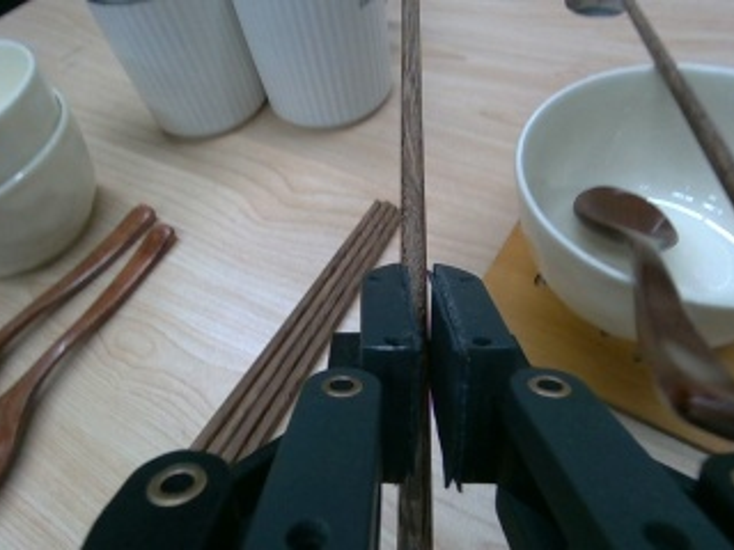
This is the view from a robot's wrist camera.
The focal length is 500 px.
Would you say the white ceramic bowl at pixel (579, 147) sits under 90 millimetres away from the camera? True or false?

false

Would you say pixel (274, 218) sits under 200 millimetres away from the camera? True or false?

false

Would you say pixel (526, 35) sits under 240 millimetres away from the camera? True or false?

false

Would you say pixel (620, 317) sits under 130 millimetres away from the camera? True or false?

false

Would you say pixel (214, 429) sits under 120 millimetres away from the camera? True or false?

false

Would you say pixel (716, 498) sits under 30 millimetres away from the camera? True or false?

false

